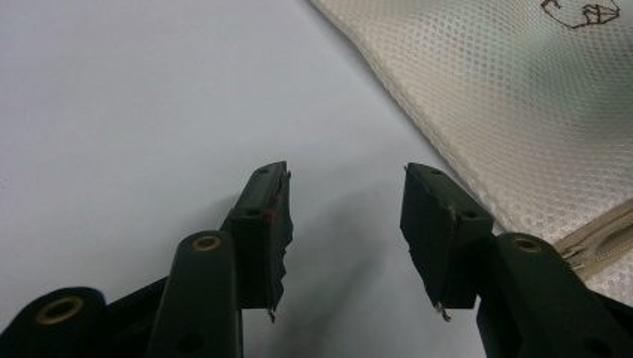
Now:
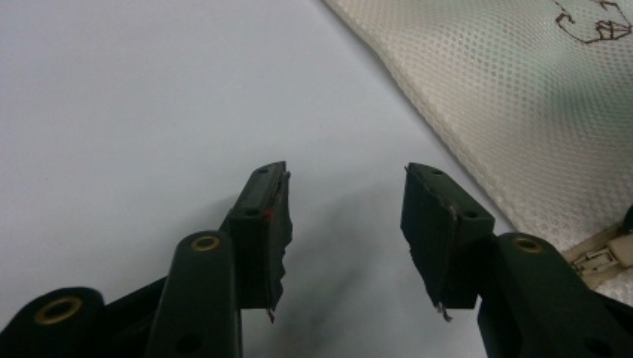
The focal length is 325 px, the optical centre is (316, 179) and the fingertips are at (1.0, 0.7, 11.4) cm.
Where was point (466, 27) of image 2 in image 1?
[447, 15]
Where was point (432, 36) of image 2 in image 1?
[411, 25]
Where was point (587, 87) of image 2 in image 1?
[574, 73]
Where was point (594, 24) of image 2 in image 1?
[581, 8]
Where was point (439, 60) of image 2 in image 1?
[419, 49]
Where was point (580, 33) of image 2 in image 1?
[566, 18]
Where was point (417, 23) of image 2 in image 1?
[395, 11]
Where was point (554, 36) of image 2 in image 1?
[539, 22]
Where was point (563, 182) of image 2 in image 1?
[549, 173]
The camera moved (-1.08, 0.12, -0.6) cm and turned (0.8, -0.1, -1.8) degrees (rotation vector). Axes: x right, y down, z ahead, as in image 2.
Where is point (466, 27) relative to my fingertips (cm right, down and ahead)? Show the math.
Match in image 1: (447, 15)
Lens distortion: small
Corrected for the turn = (447, 15) rotated by (-0.8, 0.1, 1.8) degrees = (452, 25)
Shift in x = 452 - 466 = -14 px
Pixels from centre = 452 - 316 = 136 px
Depth = (focal length * move right - pixels from centre * move ahead) / shift = (325 * (-1.08) - 136 * (-0.6)) / (-14) = (-351 - (-81.6)) / (-14) = -269.4 / (-14) = 19.2 cm
Right of the camera = (x - centre x) * depth / focal length = (466 - 316) * 19.2 / 325 = 8.9 cm
Down from the camera = (y - centre y) * depth / focal length = (27 - 179) * 19.2 / 325 = -9.0 cm
Offset = (right, down, depth) - fingertips = (8.9, -9.0, 19.2) - (1.0, 0.7, 11.4) = (7.9, -9.7, 7.8) cm
If I closed now, would that point be between the fingertips? no
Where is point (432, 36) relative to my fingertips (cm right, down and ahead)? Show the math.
Match in image 1: (411, 25)
Lens distortion: small
Corrected for the turn = (411, 25) rotated by (-0.8, 0.1, 1.8) degrees = (416, 33)
Shift in x = 416 - 432 = -16 px
Pixels from centre = 416 - 316 = 100 px
Depth = (focal length * move right - pixels from centre * move ahead) / shift = (325 * (-1.08) - 100 * (-0.6)) / (-16) = (-351 - (-60)) / (-16) = -291 / (-16) = 18.2 cm
Right of the camera = (x - centre x) * depth / focal length = (432 - 316) * 18.2 / 325 = 6.5 cm
Down from the camera = (y - centre y) * depth / focal length = (36 - 179) * 18.2 / 325 = -8.0 cm
Offset = (right, down, depth) - fingertips = (6.5, -8.0, 18.2) - (1.0, 0.7, 11.4) = (5.5, -8.7, 6.8) cm
If I closed now, would that point be between the fingertips? no
